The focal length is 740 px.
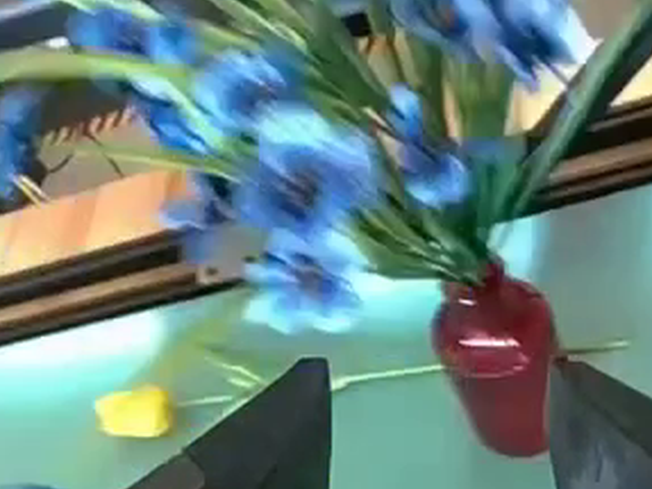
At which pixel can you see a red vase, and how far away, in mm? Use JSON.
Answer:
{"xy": [494, 367], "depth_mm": 326}

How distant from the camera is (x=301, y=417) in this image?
3.30 inches

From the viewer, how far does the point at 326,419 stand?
0.304 ft

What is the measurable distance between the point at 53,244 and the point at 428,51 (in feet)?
1.718

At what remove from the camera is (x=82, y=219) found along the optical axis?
2.199ft

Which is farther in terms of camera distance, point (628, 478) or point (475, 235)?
point (475, 235)

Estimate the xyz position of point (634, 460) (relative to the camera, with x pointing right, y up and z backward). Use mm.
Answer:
(32, -23, -74)

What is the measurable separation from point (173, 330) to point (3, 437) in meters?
0.146

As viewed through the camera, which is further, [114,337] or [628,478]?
[114,337]

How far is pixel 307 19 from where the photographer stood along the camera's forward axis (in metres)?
0.209

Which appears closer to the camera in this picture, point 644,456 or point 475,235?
point 644,456

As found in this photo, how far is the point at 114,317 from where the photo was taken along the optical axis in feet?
1.746

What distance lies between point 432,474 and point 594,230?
17.6 cm

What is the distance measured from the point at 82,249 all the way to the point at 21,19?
23.3 centimetres

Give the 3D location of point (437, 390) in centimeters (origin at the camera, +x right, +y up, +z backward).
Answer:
(6.6, -8.5, -42.6)

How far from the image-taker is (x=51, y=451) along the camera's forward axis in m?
0.503

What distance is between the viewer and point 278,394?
0.300 ft

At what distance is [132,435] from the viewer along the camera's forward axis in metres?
0.474
